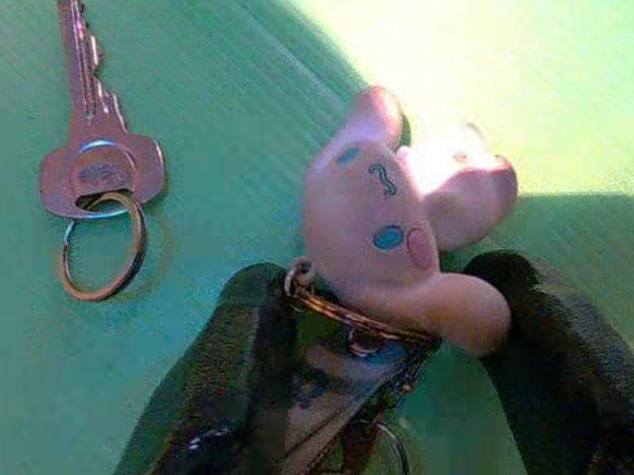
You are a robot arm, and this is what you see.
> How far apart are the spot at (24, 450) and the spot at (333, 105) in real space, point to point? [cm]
9.8 cm
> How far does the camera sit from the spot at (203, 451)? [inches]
2.3 in
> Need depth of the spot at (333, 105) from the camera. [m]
0.119 m
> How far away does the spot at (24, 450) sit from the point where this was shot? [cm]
10.6 cm
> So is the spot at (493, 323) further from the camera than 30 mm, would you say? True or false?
True
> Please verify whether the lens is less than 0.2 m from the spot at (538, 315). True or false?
True
